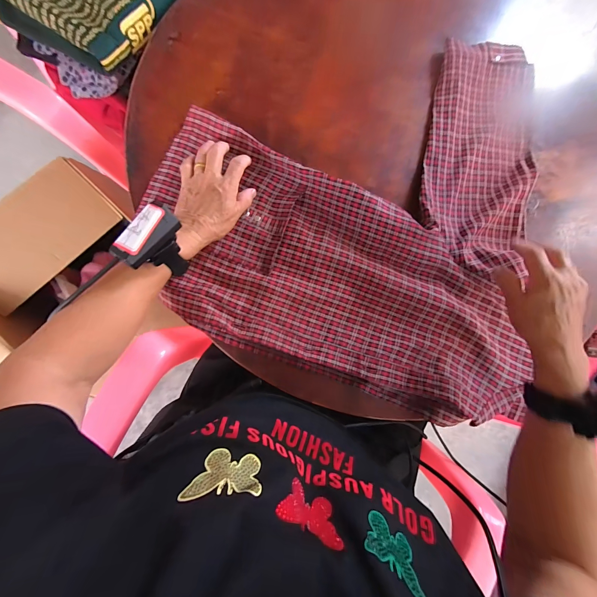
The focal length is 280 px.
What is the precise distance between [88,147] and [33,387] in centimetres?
37.2

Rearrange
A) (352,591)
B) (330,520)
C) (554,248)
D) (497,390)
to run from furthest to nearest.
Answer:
(497,390), (554,248), (330,520), (352,591)

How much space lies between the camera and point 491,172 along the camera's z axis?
17.51 inches

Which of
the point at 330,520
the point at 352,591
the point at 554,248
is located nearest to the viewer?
the point at 352,591

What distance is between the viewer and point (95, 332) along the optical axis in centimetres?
27.8

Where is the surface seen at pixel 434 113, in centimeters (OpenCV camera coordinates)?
(21.5, -29.3, 44.1)

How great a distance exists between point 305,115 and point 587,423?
0.498m

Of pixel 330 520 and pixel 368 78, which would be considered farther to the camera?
pixel 368 78

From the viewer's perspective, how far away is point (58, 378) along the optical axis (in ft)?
0.800

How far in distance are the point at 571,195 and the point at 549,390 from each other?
0.368 m

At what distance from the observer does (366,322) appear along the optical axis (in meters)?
0.399

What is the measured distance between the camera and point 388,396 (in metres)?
0.389

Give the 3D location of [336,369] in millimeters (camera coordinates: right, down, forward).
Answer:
(52, 98, 381)

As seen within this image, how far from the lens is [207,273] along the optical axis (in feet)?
1.267

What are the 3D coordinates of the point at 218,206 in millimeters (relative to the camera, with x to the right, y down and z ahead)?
(-102, -117, 354)

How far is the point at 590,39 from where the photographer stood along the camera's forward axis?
3.609 ft

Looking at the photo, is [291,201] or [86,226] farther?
[86,226]

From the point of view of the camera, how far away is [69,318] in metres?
0.264

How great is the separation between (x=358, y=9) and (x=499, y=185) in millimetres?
368

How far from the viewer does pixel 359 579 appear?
6.85 inches

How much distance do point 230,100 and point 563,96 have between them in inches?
21.10

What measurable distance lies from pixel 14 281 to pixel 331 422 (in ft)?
2.242

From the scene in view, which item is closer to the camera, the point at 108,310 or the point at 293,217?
the point at 108,310
